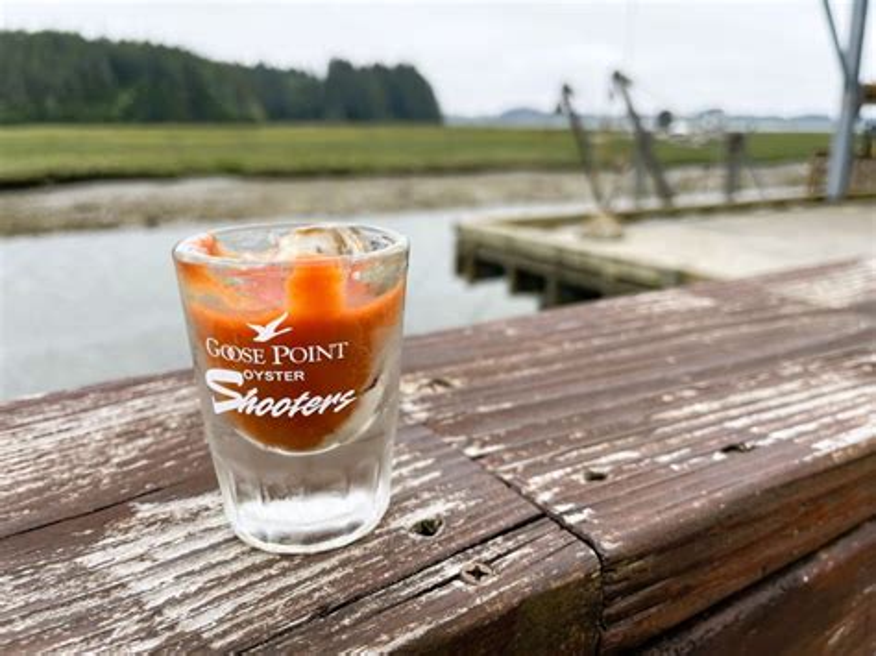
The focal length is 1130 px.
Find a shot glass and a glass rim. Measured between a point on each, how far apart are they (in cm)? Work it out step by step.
Shot glass: at (296, 376), depth: about 21.9 cm
Glass rim: at (257, 263), depth: about 21.6 cm
Gap across the image: about 2.3 cm
Depth gap = 21.9 - 21.6 = 0.3 cm
Distance = sqrt(gap across the image^2 + depth gap^2) = sqrt(2.3^2 + 0.3^2) = 2.3 cm
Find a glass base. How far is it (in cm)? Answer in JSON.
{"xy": [304, 490], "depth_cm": 22.7}
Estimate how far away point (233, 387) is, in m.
0.223
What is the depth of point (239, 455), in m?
0.229
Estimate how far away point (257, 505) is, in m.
0.229
